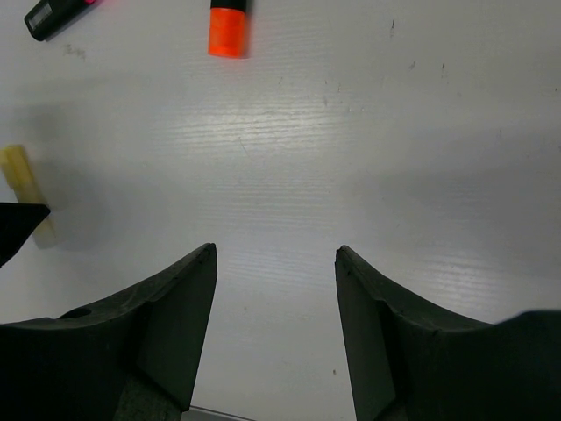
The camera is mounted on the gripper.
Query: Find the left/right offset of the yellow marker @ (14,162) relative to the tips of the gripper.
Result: 0.294 meters to the left, roughly.
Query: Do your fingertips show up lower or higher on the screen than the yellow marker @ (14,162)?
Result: In the photo, the fingertips appear lower than the yellow marker @ (14,162).
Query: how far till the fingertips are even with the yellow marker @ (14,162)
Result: Close to 0.193 meters.
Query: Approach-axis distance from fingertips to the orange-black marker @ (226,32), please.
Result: 0.182 meters in the pointing direction.
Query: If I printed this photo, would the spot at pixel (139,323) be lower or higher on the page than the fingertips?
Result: In the photo, the spot at pixel (139,323) appears lower than the fingertips.
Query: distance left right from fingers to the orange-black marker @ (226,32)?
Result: I'd say 0.041 meters to the left.
